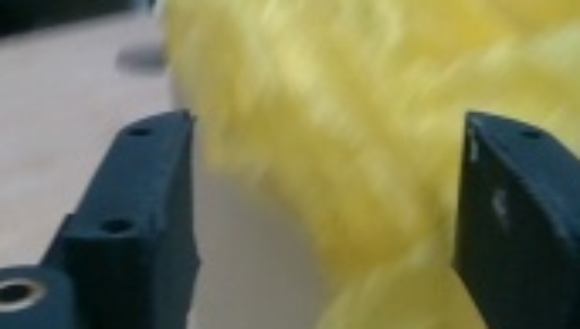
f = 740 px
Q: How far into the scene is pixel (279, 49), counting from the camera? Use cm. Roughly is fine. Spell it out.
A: fifteen centimetres
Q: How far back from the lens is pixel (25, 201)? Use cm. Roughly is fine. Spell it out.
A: thirty-seven centimetres
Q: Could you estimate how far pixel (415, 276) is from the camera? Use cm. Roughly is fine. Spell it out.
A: eleven centimetres
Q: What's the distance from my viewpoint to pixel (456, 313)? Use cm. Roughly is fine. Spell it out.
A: eleven centimetres
